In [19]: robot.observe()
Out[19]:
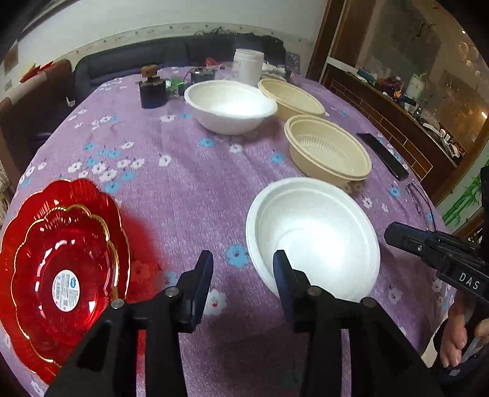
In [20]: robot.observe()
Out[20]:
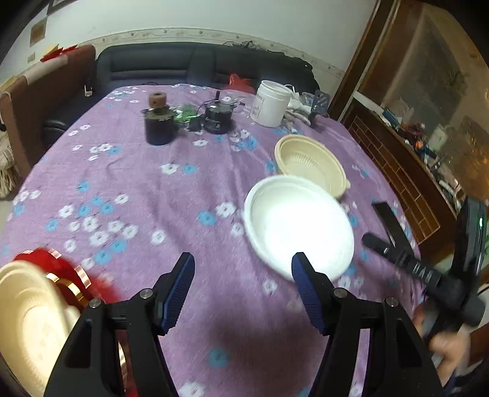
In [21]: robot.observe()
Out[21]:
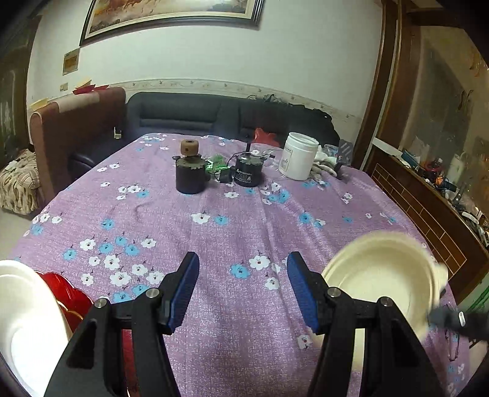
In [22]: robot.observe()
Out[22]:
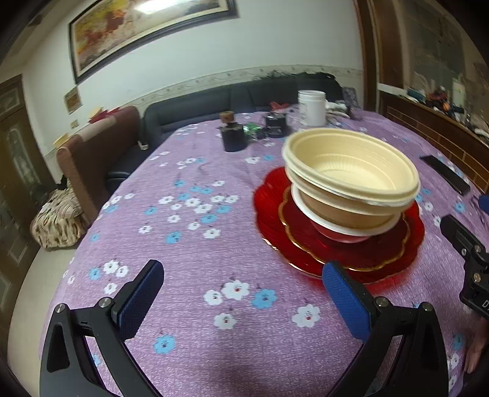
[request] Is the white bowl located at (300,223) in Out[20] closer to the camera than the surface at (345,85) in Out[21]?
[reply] Yes
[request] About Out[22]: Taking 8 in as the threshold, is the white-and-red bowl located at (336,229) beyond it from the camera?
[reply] No
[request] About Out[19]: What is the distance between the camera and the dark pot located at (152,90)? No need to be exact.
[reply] 12 in
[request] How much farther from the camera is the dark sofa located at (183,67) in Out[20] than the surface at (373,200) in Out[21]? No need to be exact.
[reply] 24 in
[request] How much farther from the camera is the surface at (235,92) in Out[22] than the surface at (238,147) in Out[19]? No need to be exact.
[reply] 44 in
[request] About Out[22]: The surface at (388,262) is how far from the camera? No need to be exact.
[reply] 5 in
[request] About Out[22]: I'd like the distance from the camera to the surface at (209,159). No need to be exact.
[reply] 17 in
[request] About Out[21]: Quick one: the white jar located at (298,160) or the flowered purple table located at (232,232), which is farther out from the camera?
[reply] The white jar
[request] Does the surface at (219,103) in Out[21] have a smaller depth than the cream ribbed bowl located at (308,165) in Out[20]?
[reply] No
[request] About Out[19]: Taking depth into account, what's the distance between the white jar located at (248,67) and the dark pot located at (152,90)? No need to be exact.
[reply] 11 in
